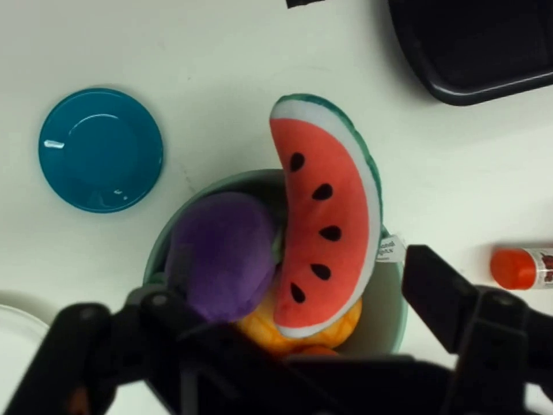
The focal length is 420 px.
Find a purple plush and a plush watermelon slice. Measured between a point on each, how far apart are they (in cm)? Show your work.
Purple plush: pixel (221, 264), depth ≈ 22.7 cm
Plush watermelon slice: pixel (333, 185), depth ≈ 20.7 cm
Gap in the image plane ≈ 6.9 cm
Depth gap = 22.7 - 20.7 = 2.0 cm
Total distance = √(gap in the image plane² + depth gap²) = √(6.9² + 2.0²) = 7.2 cm
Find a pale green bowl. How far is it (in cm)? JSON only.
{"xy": [374, 339], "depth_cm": 28.4}
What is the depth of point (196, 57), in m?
0.344
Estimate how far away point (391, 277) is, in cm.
27.3
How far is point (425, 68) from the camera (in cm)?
32.1
